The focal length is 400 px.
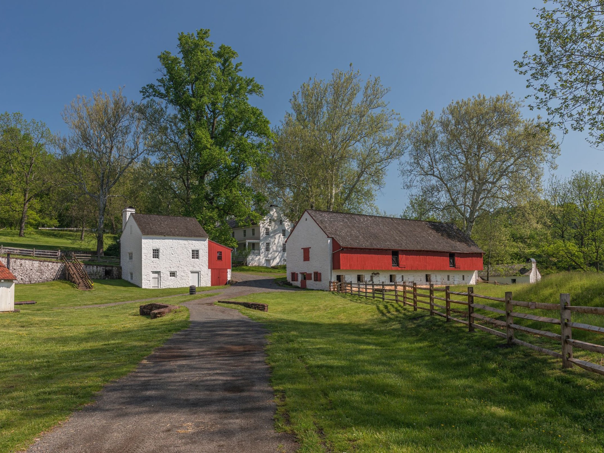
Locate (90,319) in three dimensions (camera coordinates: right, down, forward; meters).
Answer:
(-11.59, 5.11, 21.62)

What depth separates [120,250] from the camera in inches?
1996

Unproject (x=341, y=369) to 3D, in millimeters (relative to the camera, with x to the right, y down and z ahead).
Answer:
(967, 3563, 10124)

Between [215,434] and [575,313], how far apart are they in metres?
12.3

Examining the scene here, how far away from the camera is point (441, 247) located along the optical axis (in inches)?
1866

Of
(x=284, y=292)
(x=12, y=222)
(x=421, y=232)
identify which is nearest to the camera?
(x=284, y=292)

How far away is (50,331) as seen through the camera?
1771 cm

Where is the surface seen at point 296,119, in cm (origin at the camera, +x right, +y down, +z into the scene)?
(-75, -1373, 5161)

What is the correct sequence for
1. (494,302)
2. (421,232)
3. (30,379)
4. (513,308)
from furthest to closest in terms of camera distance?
1. (421,232)
2. (494,302)
3. (513,308)
4. (30,379)

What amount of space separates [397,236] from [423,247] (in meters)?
3.18

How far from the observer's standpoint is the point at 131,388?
28.4ft

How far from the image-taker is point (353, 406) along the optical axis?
7589mm

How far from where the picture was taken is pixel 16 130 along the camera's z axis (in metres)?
59.9

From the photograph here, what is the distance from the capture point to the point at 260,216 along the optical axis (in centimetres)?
5057

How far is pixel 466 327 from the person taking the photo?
1388cm

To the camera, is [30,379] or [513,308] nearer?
[30,379]

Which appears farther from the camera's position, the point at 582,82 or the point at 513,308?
the point at 582,82

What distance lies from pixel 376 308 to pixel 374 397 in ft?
48.1

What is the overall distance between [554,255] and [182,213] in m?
42.5

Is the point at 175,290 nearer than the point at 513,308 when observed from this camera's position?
No

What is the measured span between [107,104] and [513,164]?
151ft

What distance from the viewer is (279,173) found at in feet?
168

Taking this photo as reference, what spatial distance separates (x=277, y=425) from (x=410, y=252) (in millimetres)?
40210
